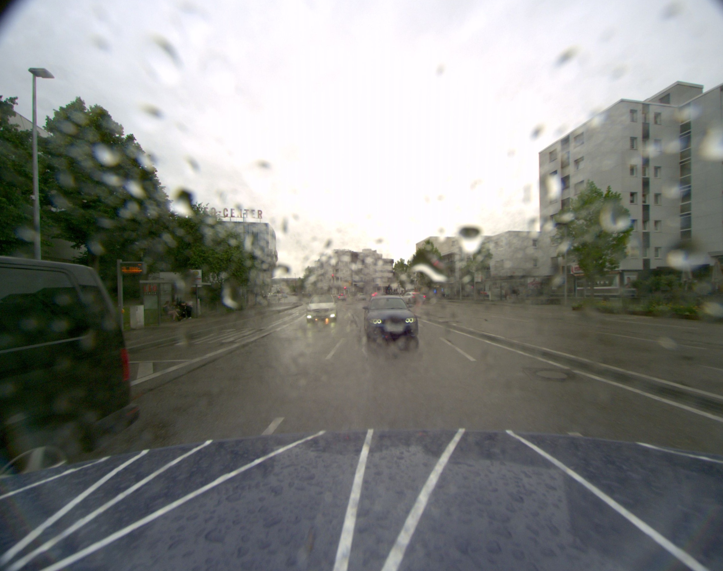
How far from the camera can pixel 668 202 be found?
27070mm

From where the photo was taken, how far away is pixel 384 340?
839 centimetres

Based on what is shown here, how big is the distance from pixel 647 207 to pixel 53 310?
40770mm

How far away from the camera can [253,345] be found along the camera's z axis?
369 inches

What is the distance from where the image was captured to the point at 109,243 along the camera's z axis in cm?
2259

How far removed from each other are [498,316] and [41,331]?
16255 millimetres

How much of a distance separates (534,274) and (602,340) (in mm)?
33035

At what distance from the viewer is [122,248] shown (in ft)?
77.7

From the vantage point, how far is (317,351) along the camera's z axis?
7.95 m

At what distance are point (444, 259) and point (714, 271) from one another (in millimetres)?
39176

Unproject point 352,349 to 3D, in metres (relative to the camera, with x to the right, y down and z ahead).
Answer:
(-0.26, 1.93, 8.10)

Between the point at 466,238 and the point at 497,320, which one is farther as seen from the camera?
the point at 466,238

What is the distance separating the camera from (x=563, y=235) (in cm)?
1942

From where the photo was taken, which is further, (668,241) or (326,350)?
(668,241)

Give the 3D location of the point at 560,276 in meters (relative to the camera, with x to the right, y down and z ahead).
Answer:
(24.45, -1.09, 32.17)

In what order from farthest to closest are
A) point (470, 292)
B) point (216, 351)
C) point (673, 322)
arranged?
point (470, 292) → point (673, 322) → point (216, 351)

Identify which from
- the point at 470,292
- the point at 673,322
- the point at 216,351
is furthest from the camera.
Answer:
the point at 470,292

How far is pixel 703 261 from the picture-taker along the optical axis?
25.2 metres

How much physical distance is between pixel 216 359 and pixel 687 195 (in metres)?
43.9

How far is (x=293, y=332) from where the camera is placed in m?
12.3

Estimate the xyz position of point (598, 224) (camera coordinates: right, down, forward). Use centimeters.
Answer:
(1631, -416, 1803)

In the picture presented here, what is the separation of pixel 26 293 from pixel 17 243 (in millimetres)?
18129

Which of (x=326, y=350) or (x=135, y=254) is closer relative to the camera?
(x=326, y=350)
